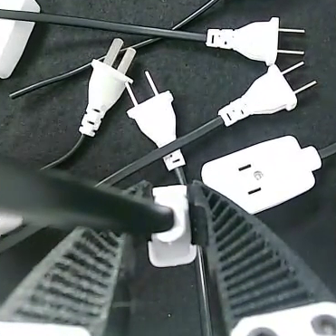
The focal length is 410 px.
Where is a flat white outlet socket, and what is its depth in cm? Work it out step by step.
Position in the image: (263, 169)
Edges: (252, 146), (274, 205)
Size in the image = √((274 - 252)² + (205 - 146)²) = 63 px
Real size ≈ 3.0 cm
Distance from the camera = focal length · real size / size in the image = 410 · 3.0 / 63 = 19.5 cm
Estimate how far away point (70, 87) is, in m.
0.233
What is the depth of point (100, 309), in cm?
8.3
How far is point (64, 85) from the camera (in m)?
0.233
